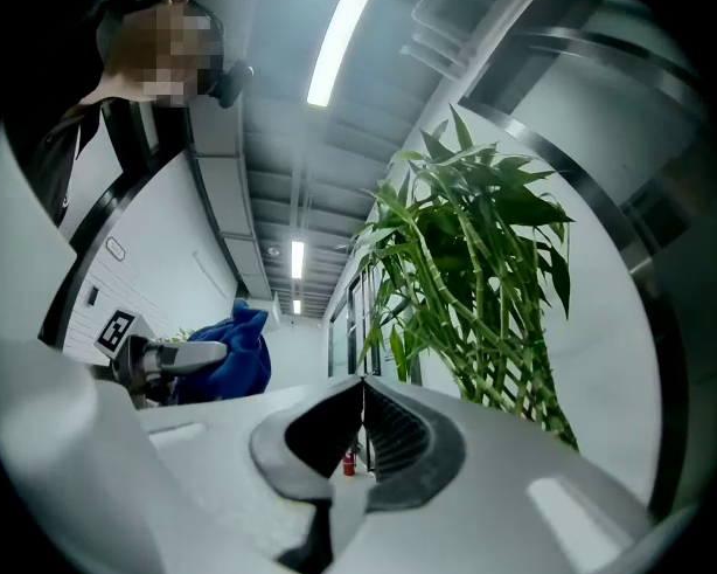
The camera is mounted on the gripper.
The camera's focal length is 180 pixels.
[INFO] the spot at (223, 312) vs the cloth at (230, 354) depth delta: 329 centimeters.
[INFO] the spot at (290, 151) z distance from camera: 173 centimeters.
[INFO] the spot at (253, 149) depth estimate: 164 centimeters.
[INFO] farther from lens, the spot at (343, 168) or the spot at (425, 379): The spot at (343, 168).
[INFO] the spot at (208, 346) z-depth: 15 centimeters.
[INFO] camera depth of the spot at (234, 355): 16 centimeters.
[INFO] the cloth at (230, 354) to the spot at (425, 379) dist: 111 centimeters.
